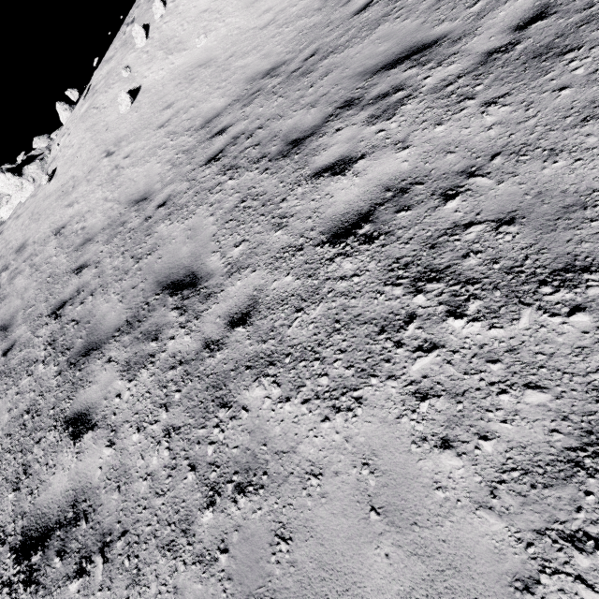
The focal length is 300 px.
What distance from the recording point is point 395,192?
2744mm

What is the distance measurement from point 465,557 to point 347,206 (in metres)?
2.66

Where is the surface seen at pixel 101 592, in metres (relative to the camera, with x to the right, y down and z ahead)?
(-1.41, 2.09, 2.14)

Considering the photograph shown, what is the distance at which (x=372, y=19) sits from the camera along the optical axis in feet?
17.1

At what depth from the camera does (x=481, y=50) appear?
315 cm

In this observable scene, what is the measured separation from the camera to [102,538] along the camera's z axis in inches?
94.4

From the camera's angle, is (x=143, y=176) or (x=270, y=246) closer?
(x=270, y=246)

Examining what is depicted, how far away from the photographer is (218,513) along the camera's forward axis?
2020 mm

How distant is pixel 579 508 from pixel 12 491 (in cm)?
497

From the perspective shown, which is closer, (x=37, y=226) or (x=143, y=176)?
(x=143, y=176)

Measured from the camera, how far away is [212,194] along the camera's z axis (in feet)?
15.9

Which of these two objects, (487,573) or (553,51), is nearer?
(487,573)

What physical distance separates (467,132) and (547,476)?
2.66 meters

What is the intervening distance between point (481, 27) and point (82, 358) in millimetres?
6392

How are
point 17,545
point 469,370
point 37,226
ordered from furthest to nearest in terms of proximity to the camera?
point 37,226
point 17,545
point 469,370

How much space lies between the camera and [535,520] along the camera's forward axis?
48.8 inches

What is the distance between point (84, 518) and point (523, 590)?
126 inches

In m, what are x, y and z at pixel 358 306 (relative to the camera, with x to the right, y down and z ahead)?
(0.46, 0.05, 2.29)

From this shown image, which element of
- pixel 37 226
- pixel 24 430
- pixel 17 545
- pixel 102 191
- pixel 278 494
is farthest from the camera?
pixel 37 226

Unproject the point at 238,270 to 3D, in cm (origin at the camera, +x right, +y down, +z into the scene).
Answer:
(-70, -32, 340)

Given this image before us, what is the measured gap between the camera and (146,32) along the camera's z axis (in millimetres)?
12273

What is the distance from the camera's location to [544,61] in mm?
2611

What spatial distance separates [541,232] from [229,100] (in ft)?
24.7
